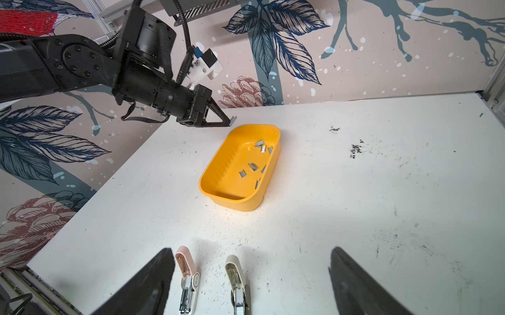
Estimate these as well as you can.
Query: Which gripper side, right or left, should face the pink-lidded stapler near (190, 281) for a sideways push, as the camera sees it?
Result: left
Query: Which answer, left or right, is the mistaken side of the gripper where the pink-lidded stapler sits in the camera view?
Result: right
